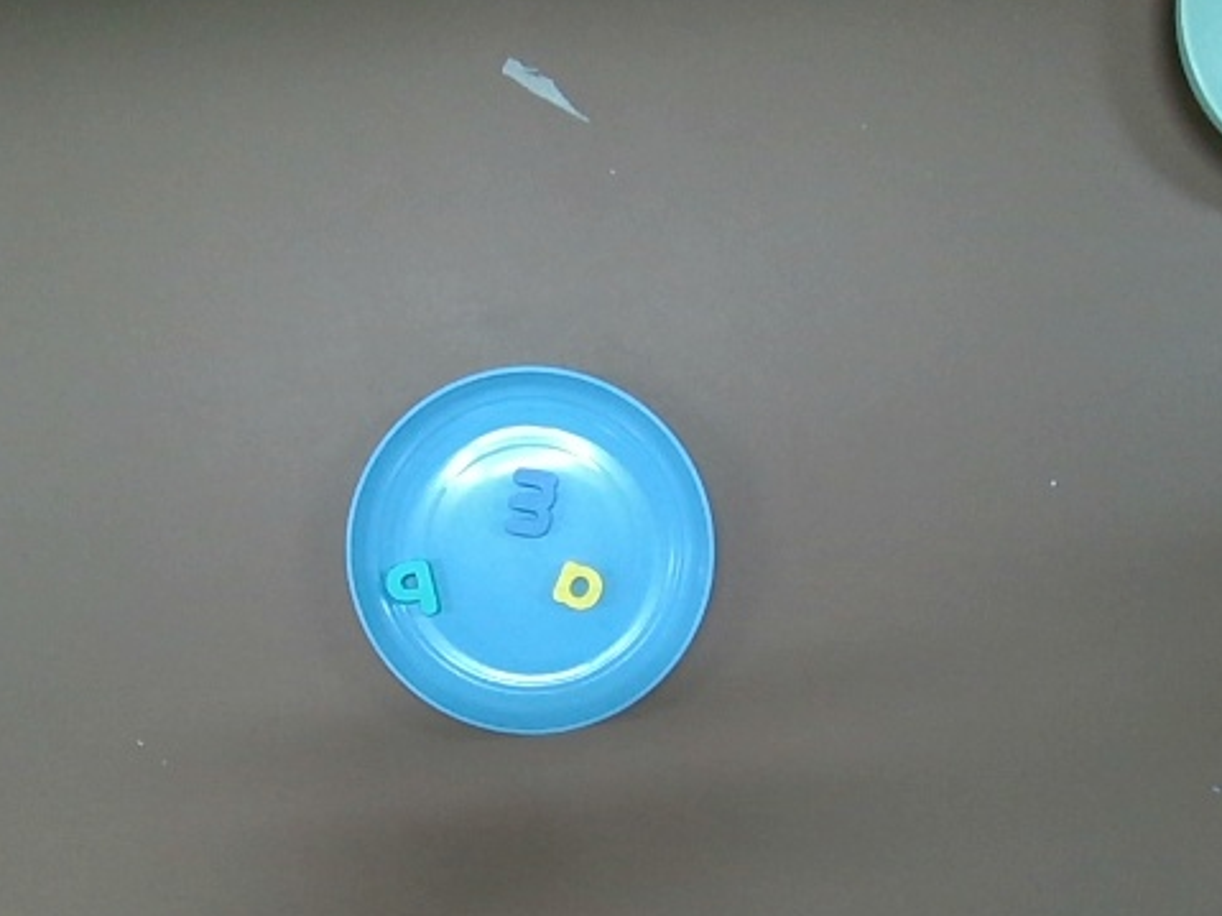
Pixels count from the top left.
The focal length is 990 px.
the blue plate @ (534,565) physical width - 19.7 cm
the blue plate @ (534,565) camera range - 55.0 cm
